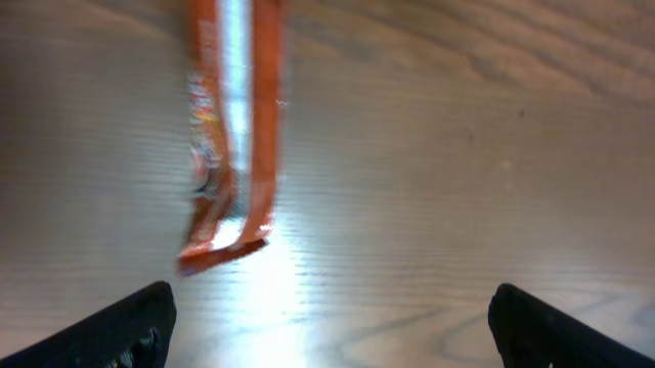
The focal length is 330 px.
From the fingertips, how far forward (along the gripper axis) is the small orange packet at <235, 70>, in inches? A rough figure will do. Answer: 3 in
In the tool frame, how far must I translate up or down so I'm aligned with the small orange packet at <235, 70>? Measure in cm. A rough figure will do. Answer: Up by 5 cm
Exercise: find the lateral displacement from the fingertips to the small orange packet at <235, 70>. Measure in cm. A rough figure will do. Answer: Left by 4 cm
